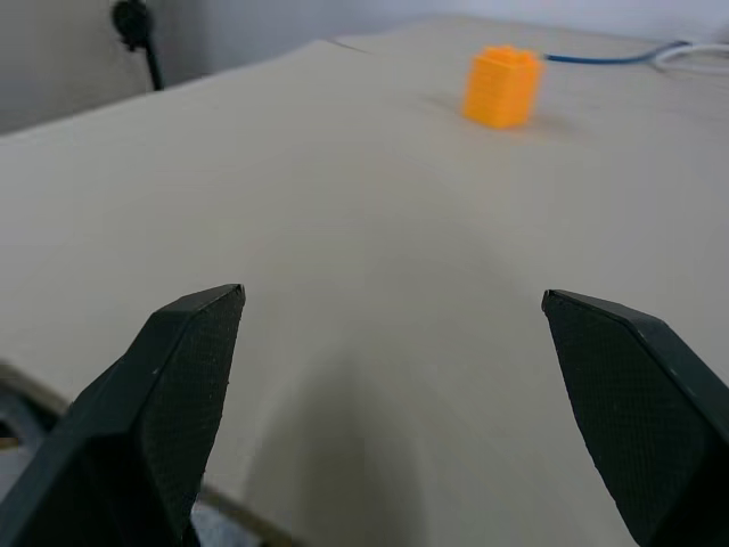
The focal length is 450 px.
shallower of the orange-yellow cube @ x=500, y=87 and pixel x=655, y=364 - pixel x=655, y=364
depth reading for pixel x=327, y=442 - 11.3 centimetres
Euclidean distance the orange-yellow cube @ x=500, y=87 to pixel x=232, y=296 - 24.2 centimetres
